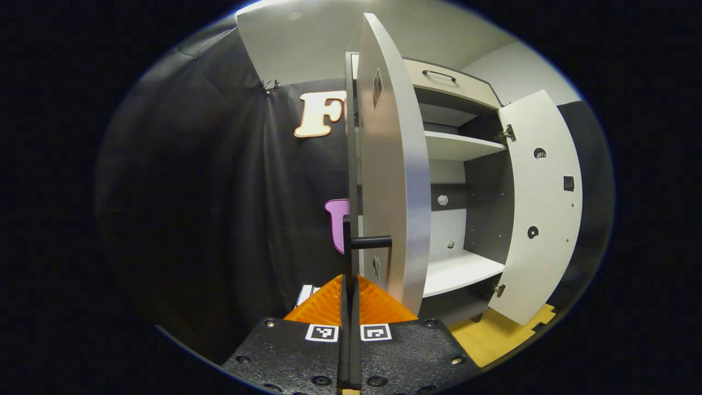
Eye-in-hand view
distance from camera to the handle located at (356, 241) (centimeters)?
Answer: 12.7 centimeters
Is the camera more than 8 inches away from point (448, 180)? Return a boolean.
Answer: true
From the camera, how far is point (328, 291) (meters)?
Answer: 0.109 meters
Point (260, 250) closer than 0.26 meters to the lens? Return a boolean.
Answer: false
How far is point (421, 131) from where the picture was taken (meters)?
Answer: 0.092 meters
